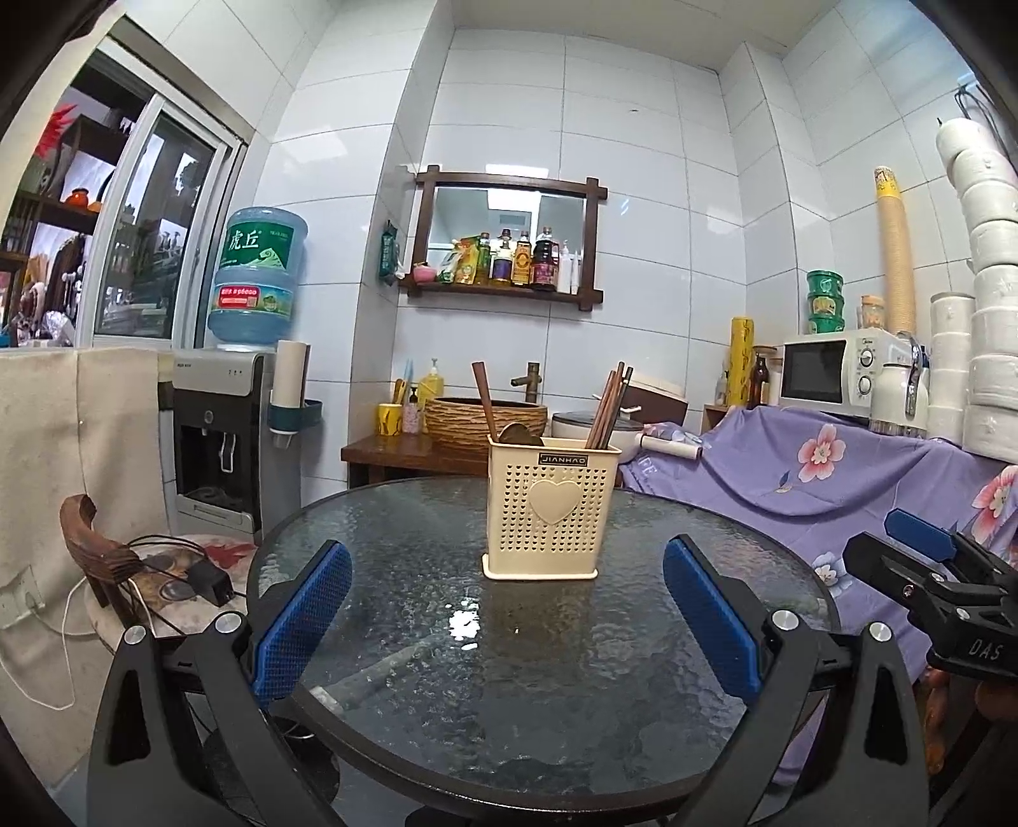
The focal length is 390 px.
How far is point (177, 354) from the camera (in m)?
0.768
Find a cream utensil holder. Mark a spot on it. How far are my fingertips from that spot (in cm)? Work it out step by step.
Where the fingertips would meet: pixel (508, 529), depth ≈ 13.1 cm
Cream utensil holder: pixel (549, 518), depth ≈ 41.1 cm
Forward = object depth − fingertip depth = 41.1 − 13.1 = 28.0 cm
Right of the fingertips ≈ 4.4 cm
Down from the fingertips ≈ 6.3 cm
Total distance = √(forward² + right² + down²) = √(28.0² + 4.4² + 6.3²) = 29.0 cm
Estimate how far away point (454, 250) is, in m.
1.374
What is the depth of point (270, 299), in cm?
86.0
